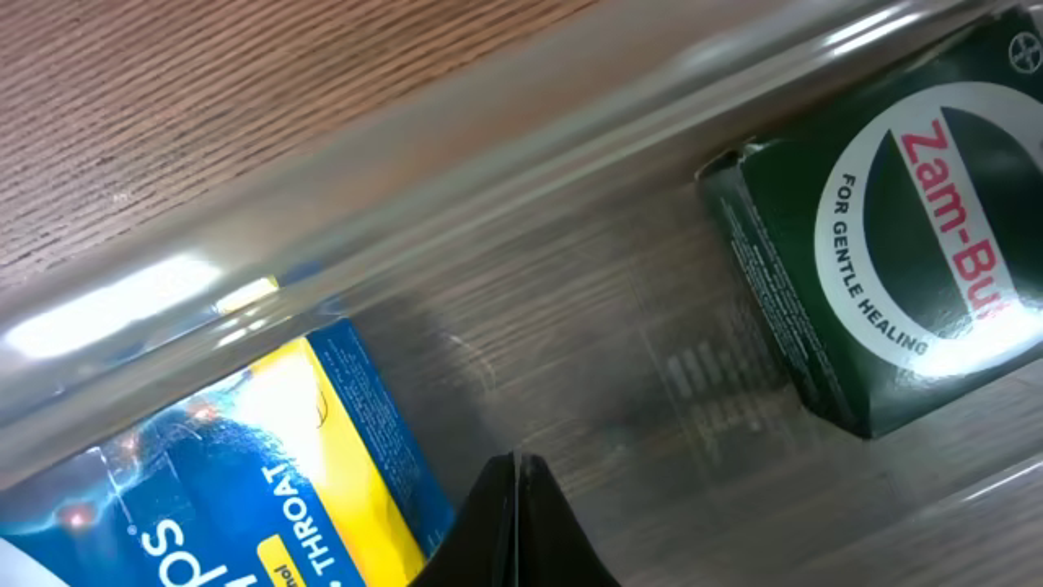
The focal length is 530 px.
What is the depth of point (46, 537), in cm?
9.9
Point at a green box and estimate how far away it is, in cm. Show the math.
Location: (897, 229)
Edges: (862, 92), (1003, 374)
Span in pixels = √((1003 - 862)² + (374 - 92)²) = 315 px
True span ≈ 6.1 cm
Depth = focal length · true span / span in pixels = 530 · 6.1 / 315 = 10.3 cm
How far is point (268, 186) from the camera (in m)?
0.123
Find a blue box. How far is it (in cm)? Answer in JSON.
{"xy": [228, 473], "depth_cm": 9.7}
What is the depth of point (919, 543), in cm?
13.6
